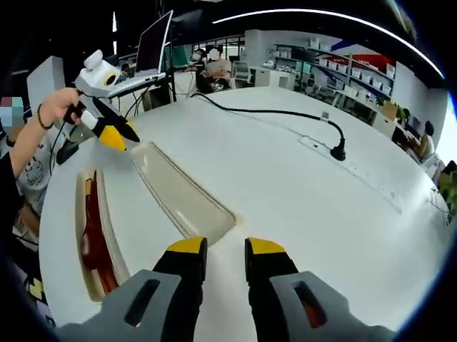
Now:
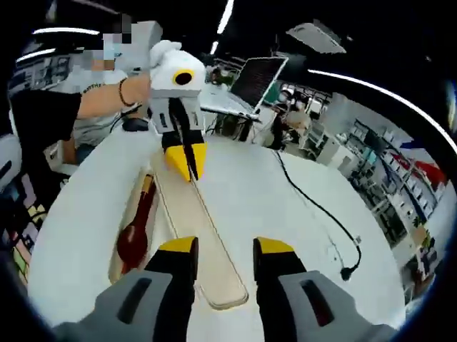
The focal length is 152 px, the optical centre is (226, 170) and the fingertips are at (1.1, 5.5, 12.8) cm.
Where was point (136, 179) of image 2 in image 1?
[77, 185]
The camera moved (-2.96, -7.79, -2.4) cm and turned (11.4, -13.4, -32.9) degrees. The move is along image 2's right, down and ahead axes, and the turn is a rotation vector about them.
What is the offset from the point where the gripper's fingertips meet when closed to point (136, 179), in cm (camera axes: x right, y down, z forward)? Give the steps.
Same point in image 1: (77, 185)
Lens distortion: too large to triangulate
Estimated depth: about 24.7 cm
Right of the camera: about -17.0 cm
Down from the camera: about 1.7 cm
From the fingertips = (right, down, depth) - fingertips = (-17.0, 1.7, 24.7) - (1.1, 5.5, 12.8) = (-18.1, -3.8, 11.9) cm
Between the fingers? no
